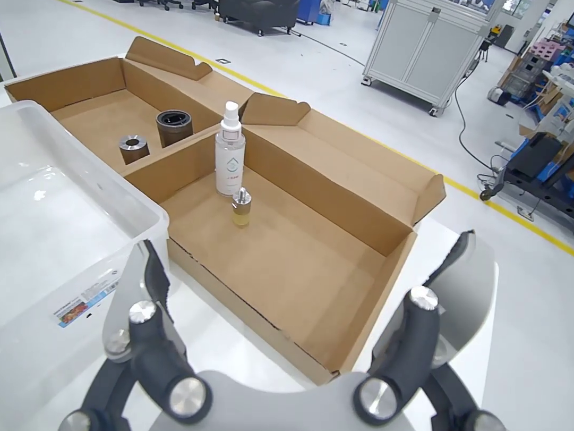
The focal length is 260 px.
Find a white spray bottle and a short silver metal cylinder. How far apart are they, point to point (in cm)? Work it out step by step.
White spray bottle: pixel (231, 141), depth ≈ 33.1 cm
Short silver metal cylinder: pixel (134, 146), depth ≈ 36.4 cm
Gap across the image ≈ 14.8 cm
Depth gap = 36.4 - 33.1 = 3.3 cm
Distance = √(gap across the image² + depth gap²) = √(14.8² + 3.3²) = 15.2 cm
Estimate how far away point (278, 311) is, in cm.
30.2
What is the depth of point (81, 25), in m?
2.472
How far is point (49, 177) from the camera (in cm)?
36.4
